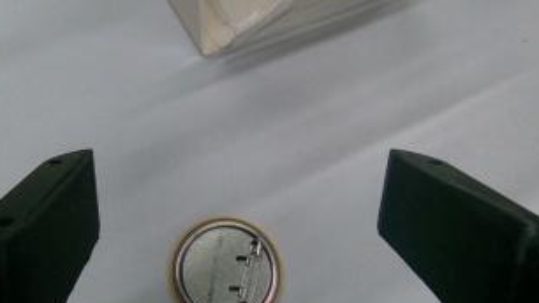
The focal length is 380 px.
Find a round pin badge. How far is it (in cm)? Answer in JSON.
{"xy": [226, 275], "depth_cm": 15.2}
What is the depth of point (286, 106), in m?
0.19
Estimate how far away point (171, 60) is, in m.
0.19
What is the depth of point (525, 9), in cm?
22.1
